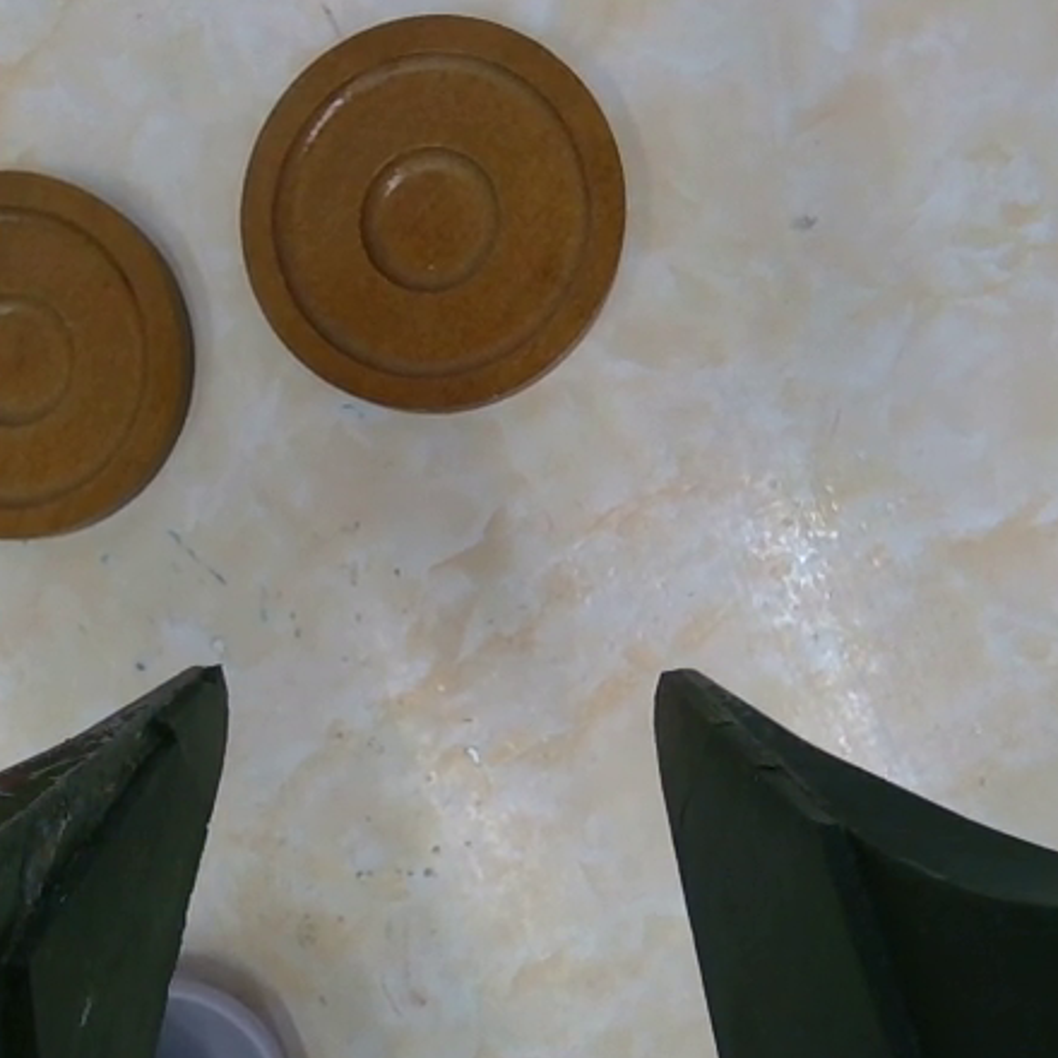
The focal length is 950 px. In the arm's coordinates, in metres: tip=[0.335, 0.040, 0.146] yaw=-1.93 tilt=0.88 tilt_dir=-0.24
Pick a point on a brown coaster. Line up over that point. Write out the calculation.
Brown coaster: pixel (434, 207)
Going straight down, the gripper lands at: (505, 626)
Gap right in the image ≈ -0.020 m
Gap up in the image ≈ 0.119 m
Image right, in the arm's axes = (cos(yaw), sin(yaw)) = (cos(-1.93), sin(-1.93)) = (-0.352, -0.936)
Image up, in the arm's axes = (-sin(yaw), cos(yaw)) = (0.936, -0.352)
Move = gap right * image right + gap up * image up = -0.020 * (-0.352, -0.936) + 0.119 * (0.936, -0.352) = (0.118, -0.023) m
Target = tip + move = (0.335, 0.040) + (0.118, -0.023) = (0.453, 0.017) m
Distance to move = sqrt(0.118^2 + (-0.023)^2) = 0.120 m
Lined up already (within 0.02 m)? 0.120 >= 0.02, so no
